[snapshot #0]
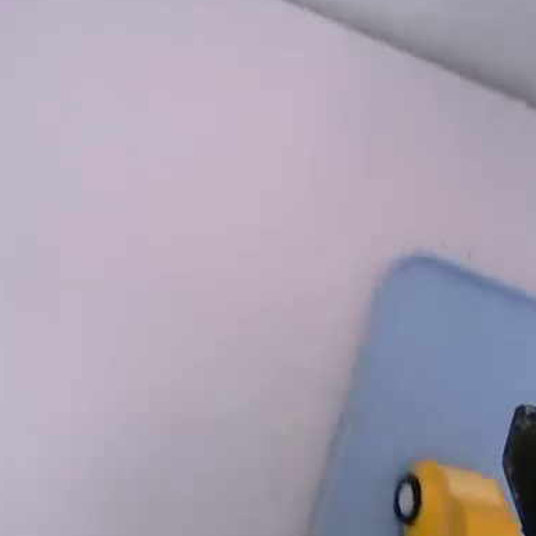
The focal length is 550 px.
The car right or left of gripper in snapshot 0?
Right.
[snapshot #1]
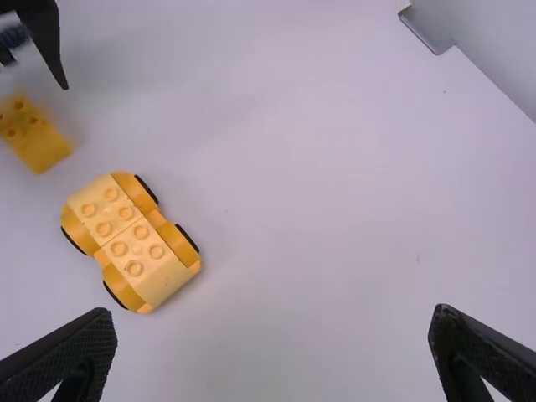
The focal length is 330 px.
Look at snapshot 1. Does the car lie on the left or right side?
Left.
